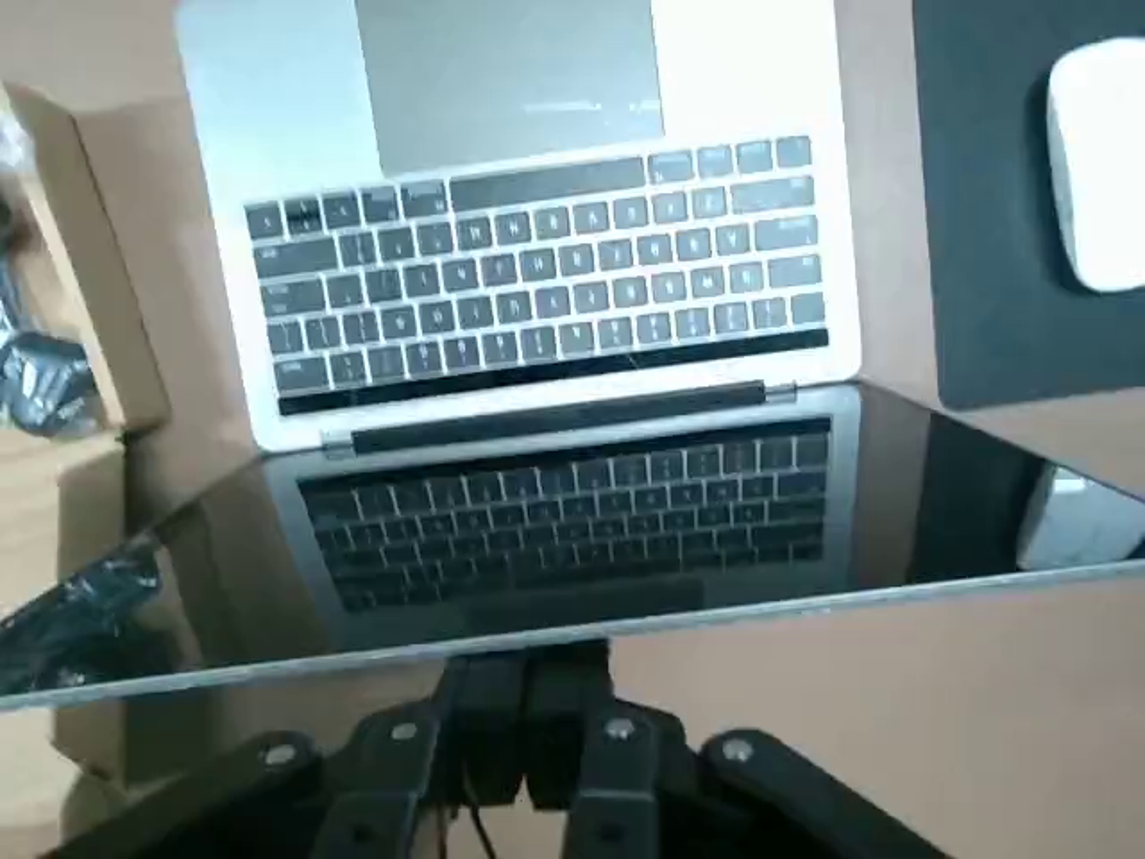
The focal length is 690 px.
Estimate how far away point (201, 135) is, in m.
0.33
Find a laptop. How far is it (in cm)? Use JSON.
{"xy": [494, 210], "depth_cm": 33.4}
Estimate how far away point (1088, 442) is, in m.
0.35
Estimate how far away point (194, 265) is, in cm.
34.2
